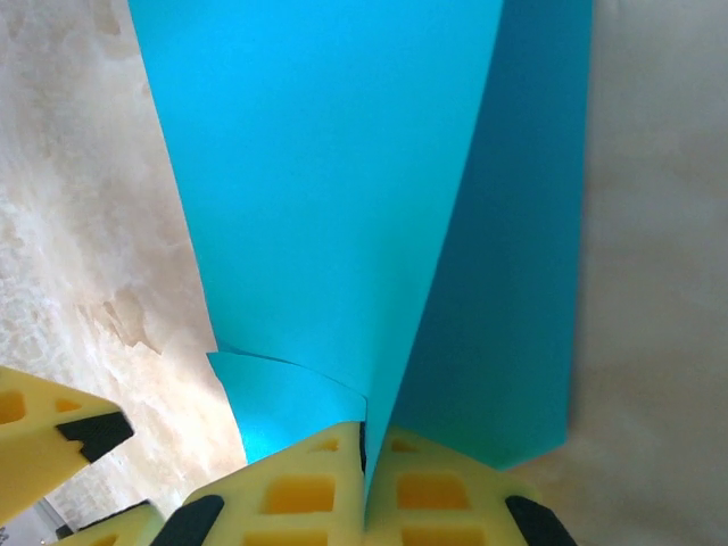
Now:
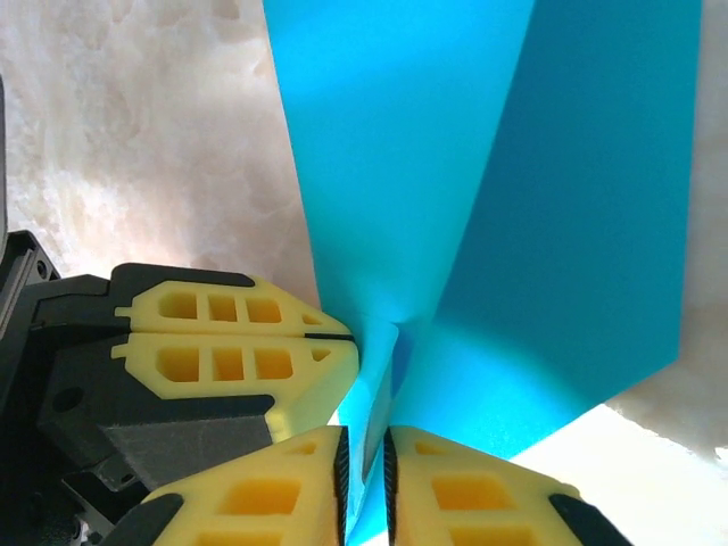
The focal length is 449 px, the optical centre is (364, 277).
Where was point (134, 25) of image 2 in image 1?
[28, 40]
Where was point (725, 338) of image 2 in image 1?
[626, 404]
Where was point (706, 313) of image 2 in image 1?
[605, 375]
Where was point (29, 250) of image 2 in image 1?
out of view
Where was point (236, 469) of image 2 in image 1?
on the gripper
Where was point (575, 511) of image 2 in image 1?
on the gripper
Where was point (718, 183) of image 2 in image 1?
[605, 229]
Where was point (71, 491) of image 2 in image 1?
out of view
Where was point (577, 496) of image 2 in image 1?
on the gripper
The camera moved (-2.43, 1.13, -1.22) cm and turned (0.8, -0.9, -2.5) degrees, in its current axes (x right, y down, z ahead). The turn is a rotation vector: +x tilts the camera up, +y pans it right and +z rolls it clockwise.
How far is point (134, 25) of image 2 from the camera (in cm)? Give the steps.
Same point in image 1: (28, 40)
Lens distortion: small
Without the rotation = (28, 40) rotated by (-0.8, 0.9, 2.5) degrees = (52, 37)
Disparity in x = 52 - 134 = -82 px
Pixels from centre = 52 - 364 = -312 px
Depth = (focal length * move right - pixels from centre * move ahead) / disparity = (449 * (-2.43) - (-312) * (-1.22)) / (-82) = (-1091.07 - 380.64) / (-82) = -1471.71 / (-82) = 17.9 cm
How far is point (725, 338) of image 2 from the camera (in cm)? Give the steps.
Same point in image 1: (626, 404)
Lens distortion: small
Without the rotation = (626, 404) rotated by (-0.8, 0.9, 2.5) degrees = (631, 424)
Disparity in x = 631 - 725 = -94 px
Pixels from centre = 631 - 364 = 267 px
Depth = (focal length * move right - pixels from centre * move ahead) / disparity = (449 * (-2.43) - 267 * (-1.22)) / (-94) = (-1091.07 - (-325.74)) / (-94) = -765.33 / (-94) = 8.1 cm
